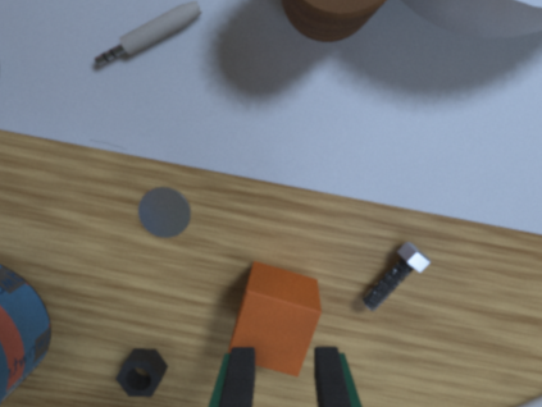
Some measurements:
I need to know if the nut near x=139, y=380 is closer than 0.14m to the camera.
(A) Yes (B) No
B

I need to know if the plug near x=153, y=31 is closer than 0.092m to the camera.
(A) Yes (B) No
B

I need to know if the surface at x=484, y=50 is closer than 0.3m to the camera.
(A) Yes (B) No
A

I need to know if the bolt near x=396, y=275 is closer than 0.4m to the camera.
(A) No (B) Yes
B

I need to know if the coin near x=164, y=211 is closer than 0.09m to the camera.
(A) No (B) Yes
A

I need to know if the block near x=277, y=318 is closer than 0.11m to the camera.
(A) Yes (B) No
B

